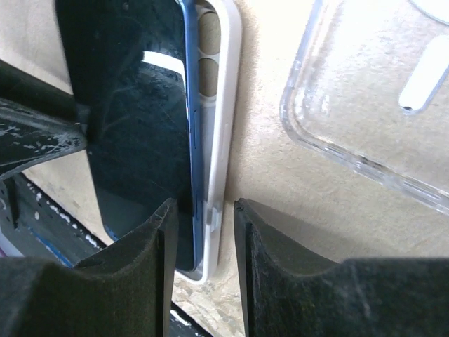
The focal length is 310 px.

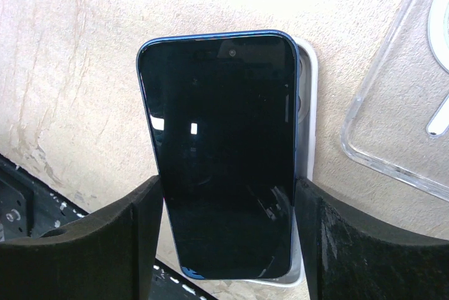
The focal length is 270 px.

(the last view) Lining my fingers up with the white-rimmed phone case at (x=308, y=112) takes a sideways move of 0.041 meters right.
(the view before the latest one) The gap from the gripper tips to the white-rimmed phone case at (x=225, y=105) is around 0.051 meters.
